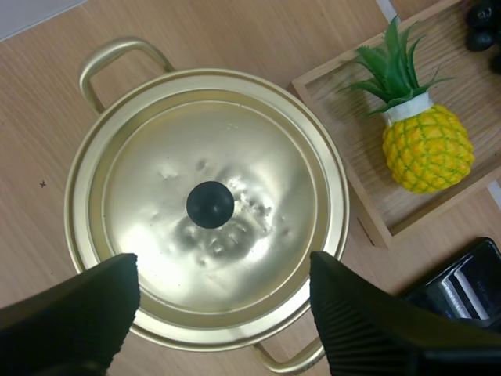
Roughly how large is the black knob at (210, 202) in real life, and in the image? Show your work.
Physical size ≈ 2.7 cm
Edges: (210, 181), (210, 228)
Size in the image = 228 − 181 = 47 px
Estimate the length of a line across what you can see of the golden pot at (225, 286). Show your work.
Physical size ≈ 17.1 cm
Edges: (68, 177), (346, 233)
Size in the image = √((346 − 68)² + (233 − 177)²) = 284 px
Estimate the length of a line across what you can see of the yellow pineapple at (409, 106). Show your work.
Physical size ≈ 11.5 cm
Edges: (382, 47), (446, 187)
Size in the image = √((446 − 382)² + (187 − 47)²) = 154 px
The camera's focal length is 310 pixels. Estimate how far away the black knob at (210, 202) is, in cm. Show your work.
Depth = focal length × physical size ÷ size in the image = 310 × 2.7 ÷ 47 = 17.8 cm
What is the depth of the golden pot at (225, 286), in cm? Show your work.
Depth = focal length × physical size ÷ size in the image = 310 × 17.1 ÷ 284 = 18.7 cm
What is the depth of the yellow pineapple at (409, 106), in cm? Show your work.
Depth = focal length × physical size ÷ size in the image = 310 × 11.5 ÷ 154 = 23.1 cm
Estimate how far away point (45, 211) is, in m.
0.242
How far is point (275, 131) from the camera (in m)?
0.197
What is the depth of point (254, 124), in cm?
19.6
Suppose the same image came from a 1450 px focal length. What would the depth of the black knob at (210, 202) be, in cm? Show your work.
Depth = focal length × physical size ÷ size in the image = 1450 × 2.7 ÷ 47 = 83.3 cm
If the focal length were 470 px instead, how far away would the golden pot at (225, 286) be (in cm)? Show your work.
Depth = focal length × physical size ÷ size in the image = 470 × 17.1 ÷ 284 = 28.3 cm
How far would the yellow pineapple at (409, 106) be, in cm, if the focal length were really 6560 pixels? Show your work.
Depth = focal length × physical size ÷ size in the image = 6560 × 11.5 ÷ 154 = 489.9 cm
